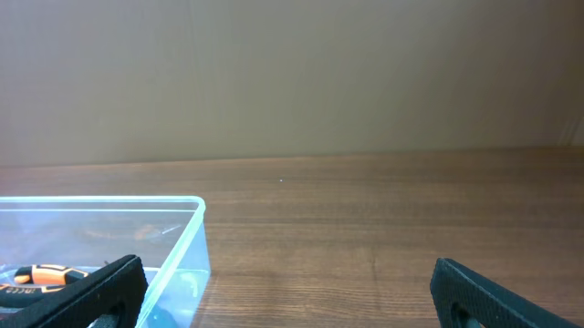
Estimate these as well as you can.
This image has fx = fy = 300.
(1) What distance along the pointing axis separates the jaws from the container located at <71, 231>, in centimeters? A rough figure will do.
Solution: 21
(2) So is the container located at <71, 231> left of the fingers, or right of them?
Solution: left
